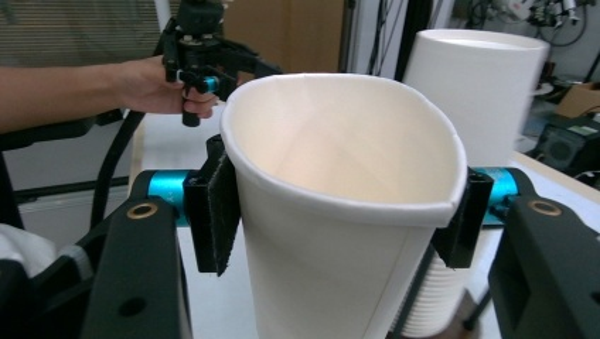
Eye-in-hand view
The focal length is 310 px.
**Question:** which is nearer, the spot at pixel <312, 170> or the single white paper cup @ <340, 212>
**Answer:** single white paper cup @ <340, 212>

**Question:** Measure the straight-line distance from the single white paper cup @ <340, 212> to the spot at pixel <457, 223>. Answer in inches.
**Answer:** 1.6

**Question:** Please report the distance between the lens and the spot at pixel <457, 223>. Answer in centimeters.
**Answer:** 8.2

